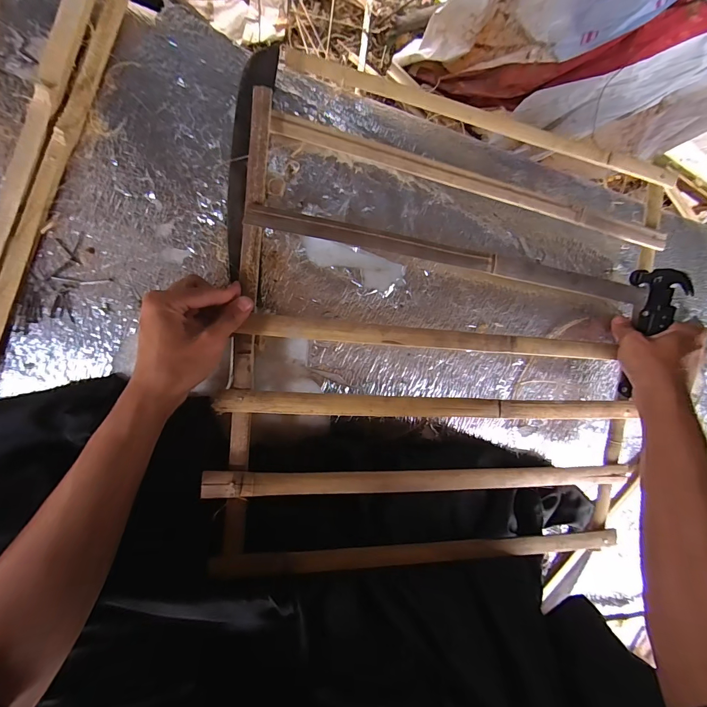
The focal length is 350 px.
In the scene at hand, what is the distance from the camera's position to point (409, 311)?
0.431m

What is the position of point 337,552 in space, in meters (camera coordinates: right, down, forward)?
(-0.018, 0.221, 0.392)

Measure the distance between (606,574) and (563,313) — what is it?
0.447 metres

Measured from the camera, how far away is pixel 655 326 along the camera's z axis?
1.385 ft

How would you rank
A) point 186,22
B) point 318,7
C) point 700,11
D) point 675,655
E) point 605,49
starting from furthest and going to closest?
point 318,7 > point 605,49 > point 700,11 > point 186,22 > point 675,655

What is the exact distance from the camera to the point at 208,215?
389mm

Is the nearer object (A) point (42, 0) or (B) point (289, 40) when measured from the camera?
(A) point (42, 0)

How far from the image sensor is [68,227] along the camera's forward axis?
1.209 ft

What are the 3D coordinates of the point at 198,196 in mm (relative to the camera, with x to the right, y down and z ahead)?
(-170, -172, 385)

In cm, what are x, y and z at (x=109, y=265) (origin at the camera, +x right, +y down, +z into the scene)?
(-26.1, -9.4, 37.7)

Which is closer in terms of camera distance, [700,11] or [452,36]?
[700,11]

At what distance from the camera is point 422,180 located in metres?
0.426

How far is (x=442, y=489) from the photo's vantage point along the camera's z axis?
0.409m

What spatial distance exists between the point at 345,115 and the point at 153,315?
32.1cm

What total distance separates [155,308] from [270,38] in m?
1.095

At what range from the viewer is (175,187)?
15.03 inches

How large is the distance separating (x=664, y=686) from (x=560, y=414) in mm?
246

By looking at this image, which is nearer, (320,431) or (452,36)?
(320,431)

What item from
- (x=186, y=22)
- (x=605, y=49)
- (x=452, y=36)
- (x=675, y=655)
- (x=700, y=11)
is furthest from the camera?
(x=452, y=36)

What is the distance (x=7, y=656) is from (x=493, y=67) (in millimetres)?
1255

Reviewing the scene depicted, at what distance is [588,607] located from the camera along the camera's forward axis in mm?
391

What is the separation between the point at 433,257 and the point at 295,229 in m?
0.158

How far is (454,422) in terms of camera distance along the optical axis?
18.45 inches
